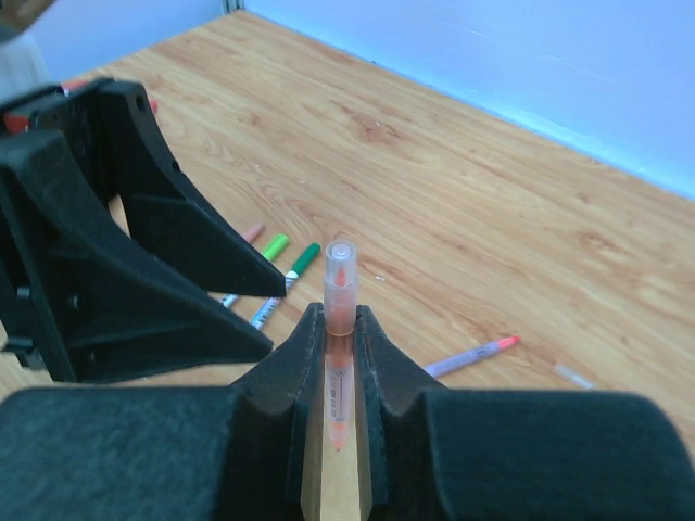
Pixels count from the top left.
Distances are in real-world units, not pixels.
Q: Give an estimate of the distance between pixel (x=146, y=409) and pixel (x=257, y=274). Reply in plain English.
A: 7.4 inches
Q: What distance separates pixel (x=329, y=22) from the camera? Reply in plain English.
A: That's 29.0 inches.
Q: Camera distance of pixel (x=266, y=279)? Reply in plain English.
A: I'd say 8.6 inches.
Q: Give me the depth of pixel (x=670, y=50). Reply in plain English.
A: Somewhere near 18.5 inches.
Q: Give the depth of pixel (x=633, y=107) relative to the camera. Reply in plain English.
A: Close to 20.7 inches.
Q: Measure the straight-line distance from pixel (x=633, y=107) to pixel (x=670, y=50). Reply in plain English.
A: Somewhere around 2.8 inches.
Q: What's the z-distance of pixel (x=257, y=274) from the camera? Reply in plain English.
A: About 8.5 inches.
Q: Which sits closer to the camera, pixel (x=146, y=409) or pixel (x=370, y=190), in this frame? Reply in plain English.
A: That's pixel (x=146, y=409).
